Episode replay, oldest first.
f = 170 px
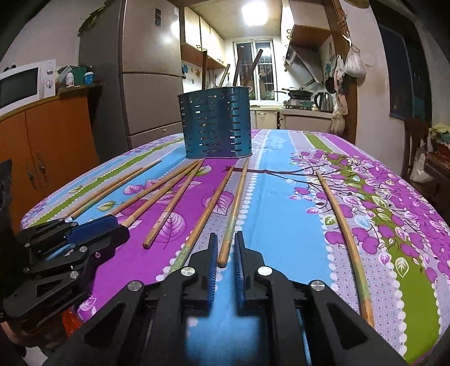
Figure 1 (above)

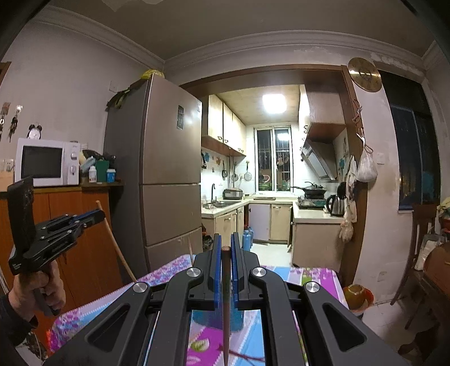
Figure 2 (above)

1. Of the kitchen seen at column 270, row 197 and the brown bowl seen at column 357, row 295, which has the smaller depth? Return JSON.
{"value": "brown bowl"}
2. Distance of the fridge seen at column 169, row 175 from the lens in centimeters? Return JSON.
{"value_cm": 104.2}
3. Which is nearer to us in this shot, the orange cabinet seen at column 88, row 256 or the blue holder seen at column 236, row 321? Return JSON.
{"value": "blue holder"}
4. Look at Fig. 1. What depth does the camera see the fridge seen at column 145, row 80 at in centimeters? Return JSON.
{"value_cm": 79.9}
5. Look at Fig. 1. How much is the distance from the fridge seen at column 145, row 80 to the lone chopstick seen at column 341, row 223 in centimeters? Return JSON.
{"value_cm": 106.6}
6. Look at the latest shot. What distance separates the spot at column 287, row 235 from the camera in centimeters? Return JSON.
{"value_cm": 281.2}
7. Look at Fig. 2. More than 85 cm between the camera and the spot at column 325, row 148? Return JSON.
{"value": true}
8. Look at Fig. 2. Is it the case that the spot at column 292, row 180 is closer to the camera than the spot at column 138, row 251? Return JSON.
{"value": false}
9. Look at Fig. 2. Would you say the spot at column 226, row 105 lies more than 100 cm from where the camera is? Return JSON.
{"value": true}
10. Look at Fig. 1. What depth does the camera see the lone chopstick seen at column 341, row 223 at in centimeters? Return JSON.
{"value_cm": 12.9}
